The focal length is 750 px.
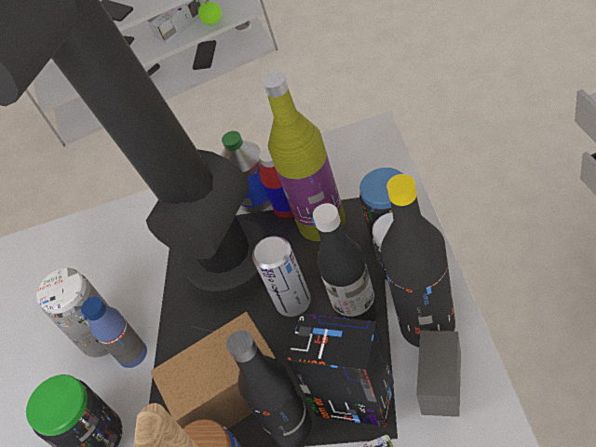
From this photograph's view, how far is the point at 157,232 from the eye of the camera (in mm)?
1047

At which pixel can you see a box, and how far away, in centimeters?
(342, 368), 84.5 centimeters

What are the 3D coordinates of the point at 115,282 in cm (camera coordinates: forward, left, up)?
(120.5, 29.1, -9.5)

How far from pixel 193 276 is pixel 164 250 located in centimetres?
11.5

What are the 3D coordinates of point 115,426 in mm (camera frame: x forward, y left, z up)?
(1015, 247, -273)

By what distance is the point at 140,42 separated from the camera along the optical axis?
261.9 cm

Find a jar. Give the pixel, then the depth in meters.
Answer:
(72,414), 0.934 meters

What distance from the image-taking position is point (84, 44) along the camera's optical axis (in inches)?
31.99

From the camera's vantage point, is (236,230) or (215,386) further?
(236,230)

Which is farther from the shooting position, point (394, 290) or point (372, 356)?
point (394, 290)

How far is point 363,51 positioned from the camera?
2.593 metres

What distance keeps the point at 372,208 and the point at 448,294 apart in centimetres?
18.2

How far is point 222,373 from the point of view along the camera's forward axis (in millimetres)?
956

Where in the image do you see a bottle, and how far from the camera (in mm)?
(299,158), 1015 mm

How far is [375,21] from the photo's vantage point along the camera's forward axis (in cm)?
267.5

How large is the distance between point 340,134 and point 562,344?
0.874 m

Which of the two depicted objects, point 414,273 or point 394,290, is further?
point 394,290

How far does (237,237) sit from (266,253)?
0.355 feet

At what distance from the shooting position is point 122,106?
0.875m

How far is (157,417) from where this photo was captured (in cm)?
62.8

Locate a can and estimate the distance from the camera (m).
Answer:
(281, 276), 1.004 m
